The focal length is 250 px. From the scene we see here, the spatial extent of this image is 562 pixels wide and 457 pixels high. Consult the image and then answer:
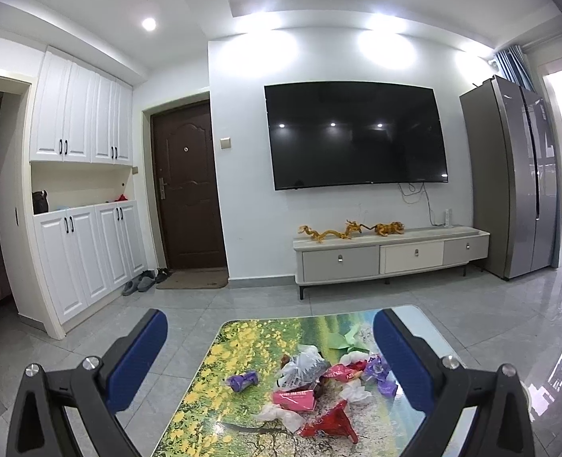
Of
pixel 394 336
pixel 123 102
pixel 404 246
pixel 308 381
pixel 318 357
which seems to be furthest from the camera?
pixel 123 102

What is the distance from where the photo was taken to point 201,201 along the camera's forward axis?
2648 mm

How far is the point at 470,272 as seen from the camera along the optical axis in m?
1.756

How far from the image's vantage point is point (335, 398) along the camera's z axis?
0.356 meters

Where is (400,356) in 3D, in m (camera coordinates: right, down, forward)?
(0.049, 0.050, 0.080)

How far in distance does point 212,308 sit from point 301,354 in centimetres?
149.8

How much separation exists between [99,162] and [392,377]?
260.9 centimetres

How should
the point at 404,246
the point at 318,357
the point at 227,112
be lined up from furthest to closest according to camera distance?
the point at 227,112 > the point at 404,246 > the point at 318,357

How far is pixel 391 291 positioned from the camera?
172.0 centimetres

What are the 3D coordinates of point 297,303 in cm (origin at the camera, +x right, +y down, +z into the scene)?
(12.4, 54.5, 174.2)

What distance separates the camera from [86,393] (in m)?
0.044

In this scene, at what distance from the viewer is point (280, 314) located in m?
1.592

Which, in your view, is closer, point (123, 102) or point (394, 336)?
point (394, 336)

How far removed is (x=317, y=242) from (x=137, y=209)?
2.054 m

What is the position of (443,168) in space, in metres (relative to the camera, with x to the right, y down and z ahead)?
(1.448, -0.543, 1.793)

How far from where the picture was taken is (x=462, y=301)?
4.431ft

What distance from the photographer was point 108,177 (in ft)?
7.163

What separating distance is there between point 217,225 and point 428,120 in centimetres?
239.5

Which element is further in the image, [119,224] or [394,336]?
[119,224]

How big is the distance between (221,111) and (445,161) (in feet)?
6.646

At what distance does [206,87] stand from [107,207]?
1.616 metres

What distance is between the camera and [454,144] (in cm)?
181.7

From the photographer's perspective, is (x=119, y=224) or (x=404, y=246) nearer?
(x=404, y=246)
